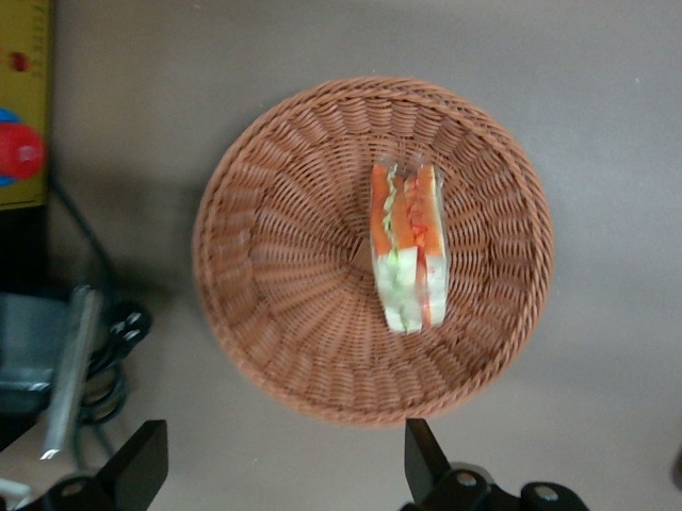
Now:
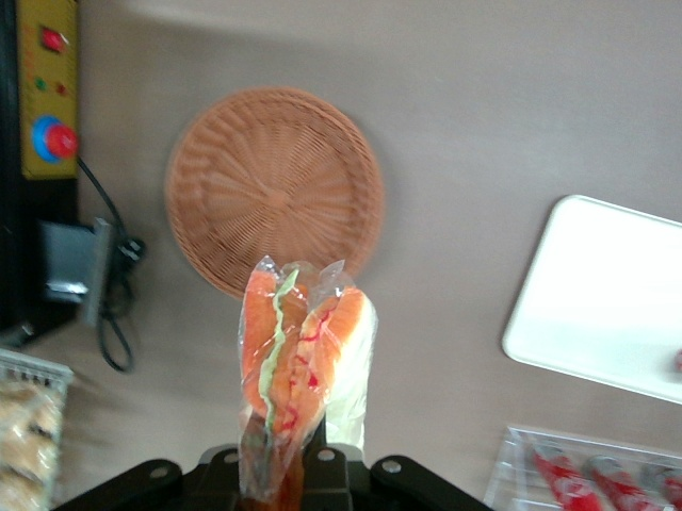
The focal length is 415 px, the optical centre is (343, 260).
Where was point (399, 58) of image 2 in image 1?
[579, 40]
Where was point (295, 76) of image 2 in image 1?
[410, 61]
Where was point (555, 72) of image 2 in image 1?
out of view
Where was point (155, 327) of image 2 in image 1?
hidden
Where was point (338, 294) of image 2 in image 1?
moved
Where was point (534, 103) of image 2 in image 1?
out of view
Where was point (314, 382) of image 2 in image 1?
moved
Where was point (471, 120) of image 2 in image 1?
[681, 146]
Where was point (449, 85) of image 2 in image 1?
[654, 89]
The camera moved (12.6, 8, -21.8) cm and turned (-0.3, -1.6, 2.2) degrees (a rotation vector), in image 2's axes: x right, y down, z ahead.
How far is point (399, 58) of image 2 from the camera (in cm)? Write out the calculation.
In image 1: (579, 40)
Lens distortion: small
Corrected for the turn = (579, 40) rotated by (0.3, 1.6, -2.2) degrees = (586, 24)
Shift in x = 586 - 399 = 187 px
Pixels from centre = 586 - 343 = 243 px
Depth = (focal length * move right - pixels from centre * move ahead) / shift = (415 * 12.6 - 243 * (-21.8)) / 187 = (5229 - (-5297.4)) / 187 = 10526.4 / 187 = 56.3 cm
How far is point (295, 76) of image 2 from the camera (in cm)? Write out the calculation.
In image 1: (410, 61)
Lens distortion: small
Corrected for the turn = (410, 61) rotated by (0.3, 1.6, -2.2) degrees = (414, 55)
Shift in x = 414 - 295 = 119 px
Pixels from centre = 414 - 343 = 71 px
Depth = (focal length * move right - pixels from centre * move ahead) / shift = (415 * 12.6 - 71 * (-21.8)) / 119 = (5229 - (-1547.8)) / 119 = 6776.8 / 119 = 56.9 cm
